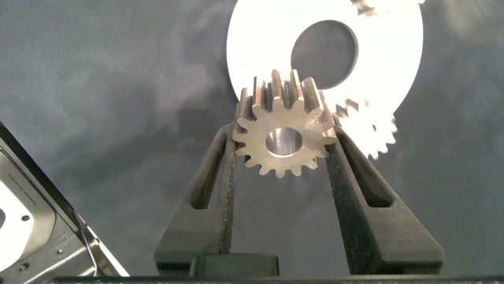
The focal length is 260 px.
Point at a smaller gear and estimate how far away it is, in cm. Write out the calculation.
Location: (368, 125)
Edges: (348, 99), (386, 144)
Size in pixels = sqrt((386 - 348)^2 + (144 - 99)^2) = 59 px
Real size: about 4.0 cm
Depth = focal length * real size / size in pixels = 260 * 4.0 / 59 = 17.6 cm
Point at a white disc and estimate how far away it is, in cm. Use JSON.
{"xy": [268, 24], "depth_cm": 17.5}
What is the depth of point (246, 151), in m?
0.11
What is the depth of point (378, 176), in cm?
8.5
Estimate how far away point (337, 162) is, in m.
0.10
